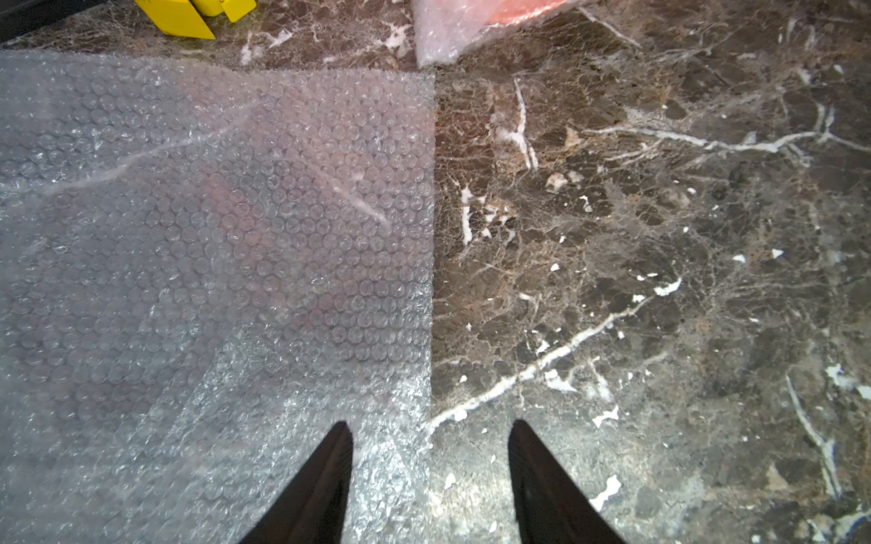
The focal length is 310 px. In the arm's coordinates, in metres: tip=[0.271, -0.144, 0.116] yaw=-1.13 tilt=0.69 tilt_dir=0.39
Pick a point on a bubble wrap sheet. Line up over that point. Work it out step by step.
Bubble wrap sheet: at (216, 212)
Where the gripper would land: (421, 385)
Error right in the picture ≈ -0.142 m
Error up in the picture ≈ 0.107 m
Picture right, in the arm's axes = (cos(yaw), sin(yaw)) = (cos(-1.13), sin(-1.13)) = (0.427, -0.904)
Picture up, in the arm's axes = (-sin(yaw), cos(yaw)) = (0.904, 0.427)
Move = error right × picture right + error up × picture up = -0.142 × (0.427, -0.904) + 0.107 × (0.904, 0.427) = (0.036, 0.174) m
Target = tip + move = (0.271, -0.144) + (0.036, 0.174) = (0.307, 0.030) m
Distance to move = √(0.036² + 0.174²) = 0.178 m
Already lined up (within 0.02 m)? 0.178 ≥ 0.02, so no
